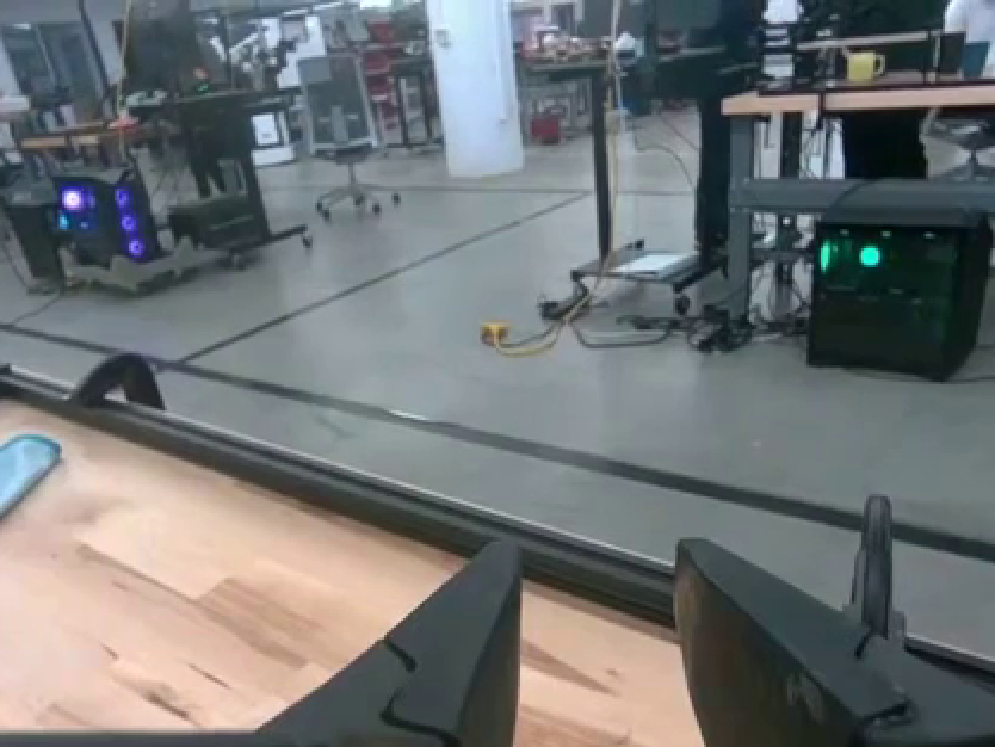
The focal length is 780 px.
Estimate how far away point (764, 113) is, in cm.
269.8
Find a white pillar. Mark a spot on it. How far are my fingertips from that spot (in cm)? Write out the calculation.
Where the fingertips would meet: pixel (597, 564), depth ≈ 10.9 cm
White pillar: pixel (464, 103), depth ≈ 547.5 cm
Forward = object depth - fingertip depth = 547.5 - 10.9 = 536.6 cm
Right of the fingertips ≈ -42.3 cm
Down from the fingertips ≈ -235.8 cm
Total distance = √(forward² + right² + down²) = √(536.6² + (-42.3)² + (-235.8)²) = 587.6 cm
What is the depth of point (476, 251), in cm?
428.5
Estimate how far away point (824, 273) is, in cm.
253.2
